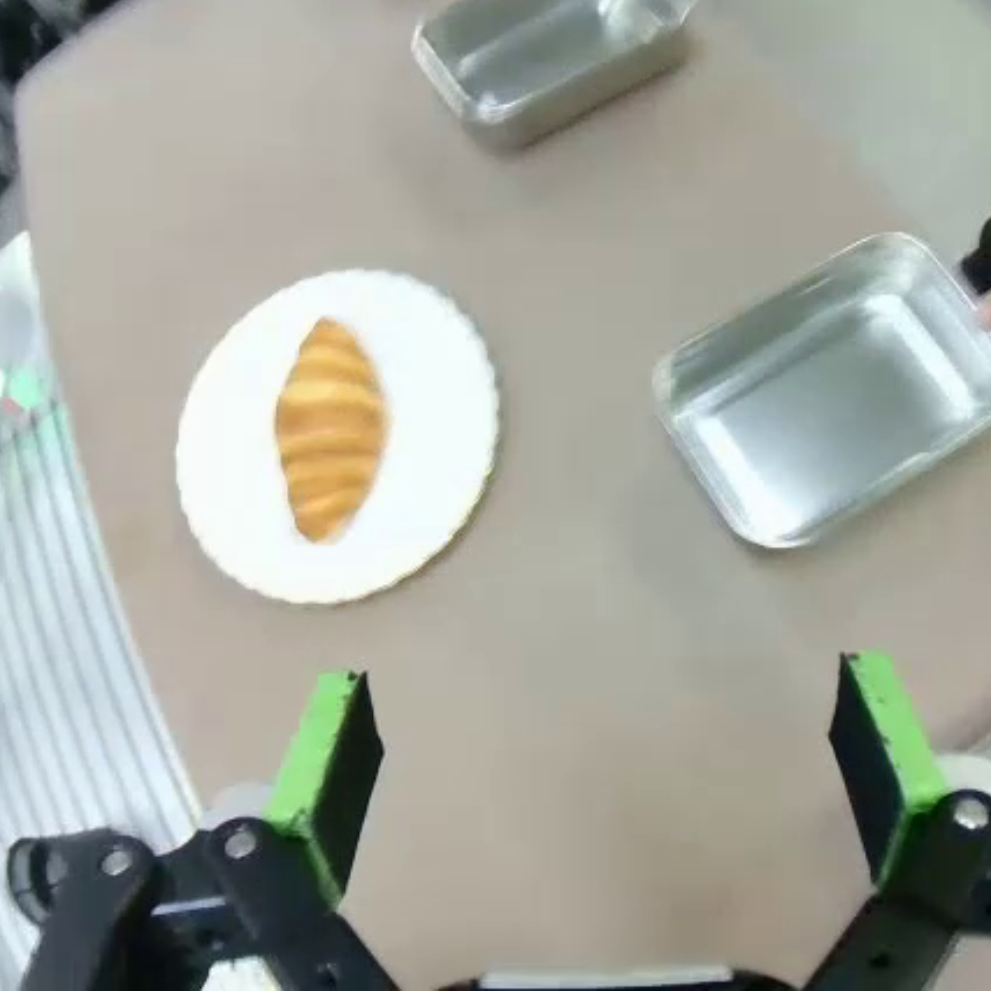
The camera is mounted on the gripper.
Prompt: On a centred gripper, which side is a bumper pad against the container seen at (850, 381) least needed, left or right?
Response: Left.

Prompt: Before grasping, the arm should get the container seen at (850, 381) into the image centre. Should the camera yaw right or left?
Response: Right.

